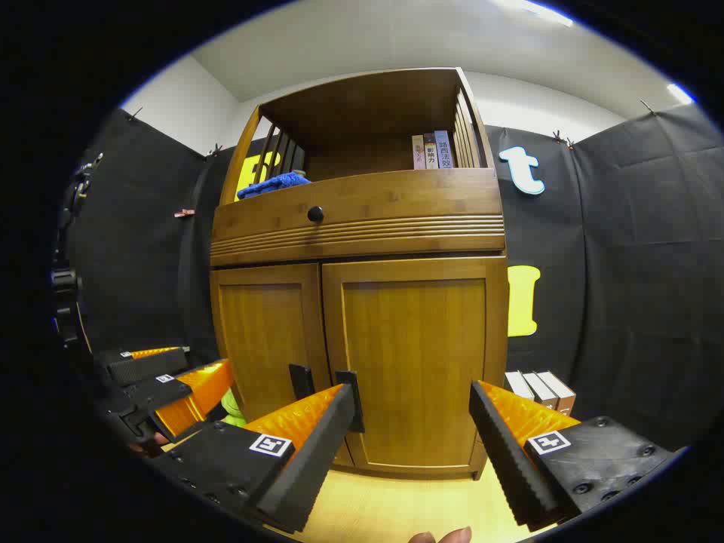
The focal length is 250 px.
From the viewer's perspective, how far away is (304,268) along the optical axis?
388 millimetres

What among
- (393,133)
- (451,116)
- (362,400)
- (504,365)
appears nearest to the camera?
(504,365)

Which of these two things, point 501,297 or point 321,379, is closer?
point 501,297

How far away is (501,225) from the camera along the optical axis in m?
0.31

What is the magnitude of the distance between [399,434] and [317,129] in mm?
962

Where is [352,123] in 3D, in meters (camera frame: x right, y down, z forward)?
(-0.058, -0.546, 0.654)

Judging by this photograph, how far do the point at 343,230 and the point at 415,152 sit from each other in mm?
389

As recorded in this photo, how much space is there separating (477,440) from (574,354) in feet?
2.77

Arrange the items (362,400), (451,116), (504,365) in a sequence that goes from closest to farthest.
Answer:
(504,365)
(362,400)
(451,116)

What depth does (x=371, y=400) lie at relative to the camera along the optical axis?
13.75 inches

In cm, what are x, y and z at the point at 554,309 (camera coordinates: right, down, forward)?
(76.6, 17.5, 73.1)

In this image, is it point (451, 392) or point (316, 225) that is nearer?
point (451, 392)

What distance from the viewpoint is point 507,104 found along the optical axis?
2.682 ft

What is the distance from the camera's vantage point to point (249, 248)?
424 mm

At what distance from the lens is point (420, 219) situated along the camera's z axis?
34.1 centimetres

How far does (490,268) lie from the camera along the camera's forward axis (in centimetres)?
30.1

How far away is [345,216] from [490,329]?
0.29 meters

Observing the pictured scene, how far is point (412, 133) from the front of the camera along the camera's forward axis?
0.69 m

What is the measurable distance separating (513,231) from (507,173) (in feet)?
0.98

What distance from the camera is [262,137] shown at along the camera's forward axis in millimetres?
933

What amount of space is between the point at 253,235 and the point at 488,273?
16.34 inches

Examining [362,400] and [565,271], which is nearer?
[362,400]

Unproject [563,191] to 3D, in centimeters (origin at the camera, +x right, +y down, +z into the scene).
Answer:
(86.7, -42.6, 73.4)
